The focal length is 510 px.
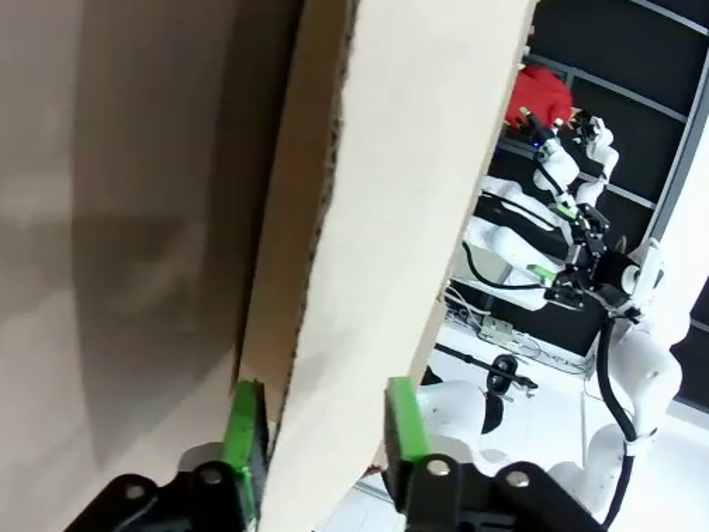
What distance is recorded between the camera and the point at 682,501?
336.6 cm

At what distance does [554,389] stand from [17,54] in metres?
5.44

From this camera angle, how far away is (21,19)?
0.10 meters

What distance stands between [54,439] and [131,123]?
0.388 ft

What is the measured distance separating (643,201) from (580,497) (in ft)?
12.84

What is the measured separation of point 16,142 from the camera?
110 millimetres

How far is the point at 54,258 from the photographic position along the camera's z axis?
13.8 centimetres

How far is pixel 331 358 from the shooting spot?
0.635 feet

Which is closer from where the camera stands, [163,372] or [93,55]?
[93,55]

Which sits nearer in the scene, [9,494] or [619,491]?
[9,494]

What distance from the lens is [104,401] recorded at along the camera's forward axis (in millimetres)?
186

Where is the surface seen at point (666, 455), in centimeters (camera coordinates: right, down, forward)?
(292.1, 170.9, 387.8)

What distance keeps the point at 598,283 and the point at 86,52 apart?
2.434 feet

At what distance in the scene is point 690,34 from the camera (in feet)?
10.61

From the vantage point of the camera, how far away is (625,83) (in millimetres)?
3650

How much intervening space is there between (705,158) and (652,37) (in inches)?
43.06

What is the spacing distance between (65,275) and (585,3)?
444.0 cm

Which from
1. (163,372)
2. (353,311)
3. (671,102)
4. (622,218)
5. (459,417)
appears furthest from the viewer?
(622,218)

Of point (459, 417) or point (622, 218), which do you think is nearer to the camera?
point (459, 417)

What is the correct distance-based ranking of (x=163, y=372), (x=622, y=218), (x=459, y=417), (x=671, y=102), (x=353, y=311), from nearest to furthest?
1. (x=353, y=311)
2. (x=163, y=372)
3. (x=459, y=417)
4. (x=671, y=102)
5. (x=622, y=218)

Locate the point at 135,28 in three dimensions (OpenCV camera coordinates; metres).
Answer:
(-0.067, -0.075, 0.136)

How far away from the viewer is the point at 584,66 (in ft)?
12.22

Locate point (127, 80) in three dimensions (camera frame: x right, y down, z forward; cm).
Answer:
(-7.1, -6.0, 14.3)
